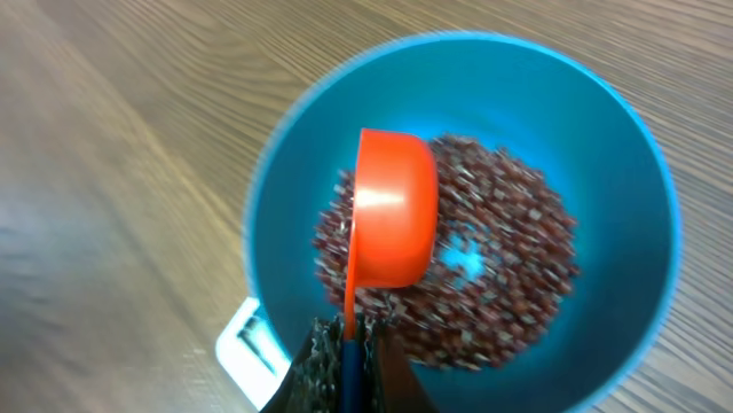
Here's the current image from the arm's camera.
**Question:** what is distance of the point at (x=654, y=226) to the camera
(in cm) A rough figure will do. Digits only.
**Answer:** 13

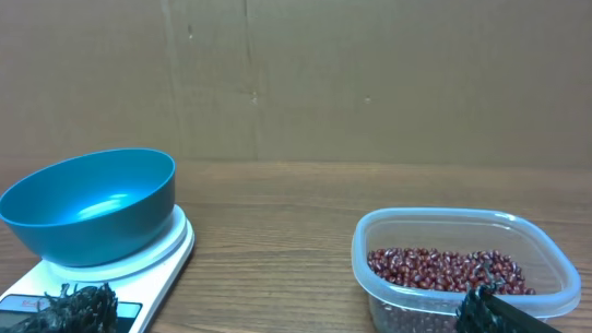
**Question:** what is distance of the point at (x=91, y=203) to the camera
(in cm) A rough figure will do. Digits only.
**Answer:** 42

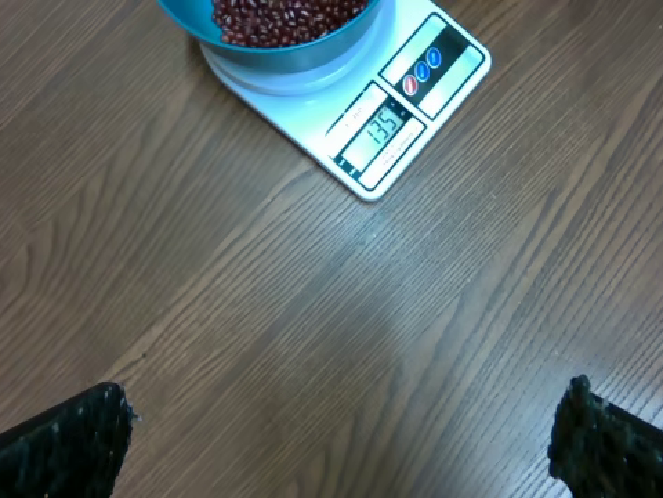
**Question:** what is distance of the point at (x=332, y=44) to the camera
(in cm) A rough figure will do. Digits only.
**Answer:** 29

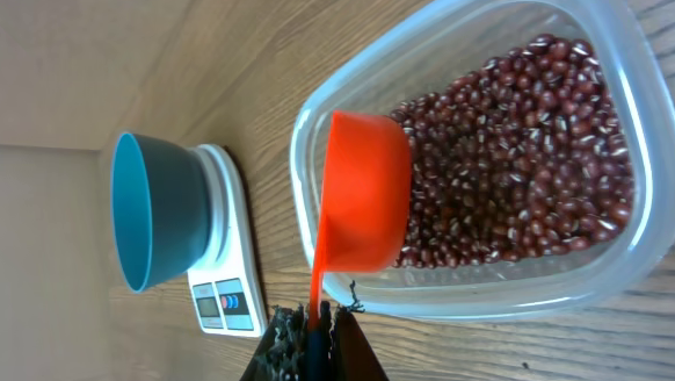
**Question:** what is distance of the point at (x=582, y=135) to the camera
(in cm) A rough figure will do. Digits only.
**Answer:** 15

